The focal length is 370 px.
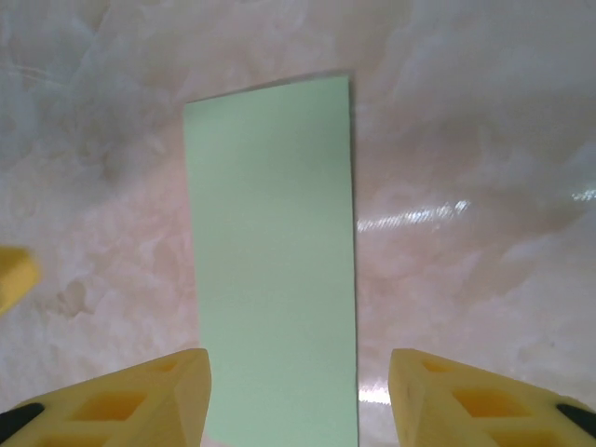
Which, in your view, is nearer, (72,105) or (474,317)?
(474,317)

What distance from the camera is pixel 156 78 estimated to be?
19.9cm

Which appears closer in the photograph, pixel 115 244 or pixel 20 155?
pixel 115 244

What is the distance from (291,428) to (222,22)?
205mm

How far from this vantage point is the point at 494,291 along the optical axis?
135 millimetres

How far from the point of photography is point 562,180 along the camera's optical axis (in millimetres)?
122

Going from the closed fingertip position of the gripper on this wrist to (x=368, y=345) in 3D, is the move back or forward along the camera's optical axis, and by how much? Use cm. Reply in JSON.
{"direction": "forward", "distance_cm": 6.7}

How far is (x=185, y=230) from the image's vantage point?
0.664 feet

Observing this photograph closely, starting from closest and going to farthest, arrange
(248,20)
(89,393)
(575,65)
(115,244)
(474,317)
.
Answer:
(89,393), (575,65), (474,317), (248,20), (115,244)

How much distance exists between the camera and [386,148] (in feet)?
0.484

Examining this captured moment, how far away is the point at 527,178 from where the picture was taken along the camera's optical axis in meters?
0.127

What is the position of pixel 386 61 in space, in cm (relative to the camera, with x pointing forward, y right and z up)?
(14.4, 3.5, 6.5)

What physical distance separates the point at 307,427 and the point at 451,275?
10.5 cm

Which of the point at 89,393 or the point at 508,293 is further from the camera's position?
the point at 508,293

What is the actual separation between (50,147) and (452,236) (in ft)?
0.863

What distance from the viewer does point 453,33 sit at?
13.2cm

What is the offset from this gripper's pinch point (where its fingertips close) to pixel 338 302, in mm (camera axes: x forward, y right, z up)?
(72, 17, 2)

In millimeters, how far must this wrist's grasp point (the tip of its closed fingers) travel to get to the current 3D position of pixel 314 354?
85

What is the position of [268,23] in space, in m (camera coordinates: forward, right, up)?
(0.165, -0.013, 0.092)

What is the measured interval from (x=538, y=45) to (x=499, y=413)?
0.117m

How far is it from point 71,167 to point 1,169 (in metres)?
0.091

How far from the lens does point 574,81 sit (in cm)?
11.8

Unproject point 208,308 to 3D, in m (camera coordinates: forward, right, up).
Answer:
(0.202, -0.050, -0.045)

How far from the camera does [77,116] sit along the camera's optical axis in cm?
23.5

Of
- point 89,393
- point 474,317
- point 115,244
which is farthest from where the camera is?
point 115,244

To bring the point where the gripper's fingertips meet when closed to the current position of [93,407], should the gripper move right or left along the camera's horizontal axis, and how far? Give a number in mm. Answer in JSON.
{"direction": "left", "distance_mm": 39}

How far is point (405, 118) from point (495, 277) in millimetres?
69
